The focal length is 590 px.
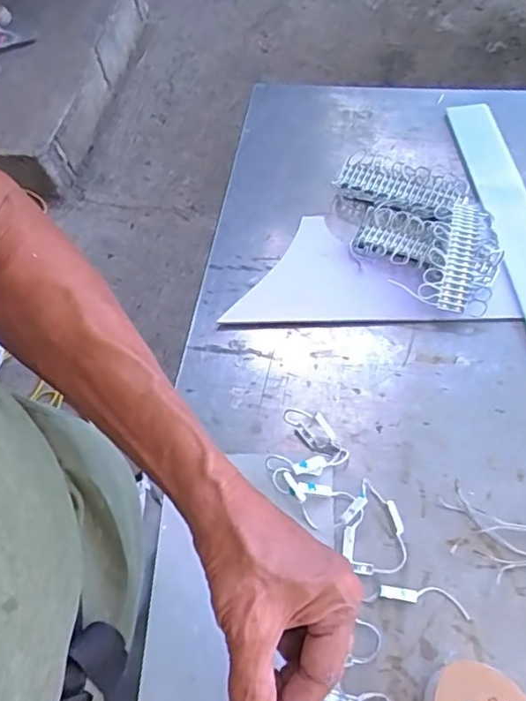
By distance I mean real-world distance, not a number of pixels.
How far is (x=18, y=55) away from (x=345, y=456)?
2016mm

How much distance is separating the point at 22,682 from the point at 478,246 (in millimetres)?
505

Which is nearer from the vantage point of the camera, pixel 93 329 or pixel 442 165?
pixel 93 329

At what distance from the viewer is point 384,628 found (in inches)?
16.67

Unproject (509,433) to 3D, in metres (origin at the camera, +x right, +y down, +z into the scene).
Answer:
(0.210, 0.070, 0.495)

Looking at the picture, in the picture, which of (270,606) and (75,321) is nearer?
(270,606)

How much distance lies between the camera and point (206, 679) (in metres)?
0.42

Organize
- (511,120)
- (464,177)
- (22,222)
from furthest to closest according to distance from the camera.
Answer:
(511,120)
(464,177)
(22,222)

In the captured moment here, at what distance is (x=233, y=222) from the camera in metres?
0.65

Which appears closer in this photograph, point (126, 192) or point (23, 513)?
point (23, 513)

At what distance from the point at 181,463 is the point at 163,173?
5.210ft

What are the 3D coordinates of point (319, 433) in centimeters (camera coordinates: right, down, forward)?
(4.9, 7.1, 50.2)

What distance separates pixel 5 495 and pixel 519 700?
324 millimetres

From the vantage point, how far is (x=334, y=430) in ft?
1.67

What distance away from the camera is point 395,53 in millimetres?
2303

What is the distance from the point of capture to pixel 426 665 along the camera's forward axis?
41.0cm

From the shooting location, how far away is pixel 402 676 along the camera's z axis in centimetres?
40.7

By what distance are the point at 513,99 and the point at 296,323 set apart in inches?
16.59

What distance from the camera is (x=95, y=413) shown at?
13.62 inches

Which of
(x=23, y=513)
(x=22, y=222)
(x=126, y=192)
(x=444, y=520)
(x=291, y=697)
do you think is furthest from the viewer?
(x=126, y=192)

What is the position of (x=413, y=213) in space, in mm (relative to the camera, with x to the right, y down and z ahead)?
(158, -144, 611)

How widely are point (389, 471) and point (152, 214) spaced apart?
139.7 cm

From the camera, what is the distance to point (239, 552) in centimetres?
30.2
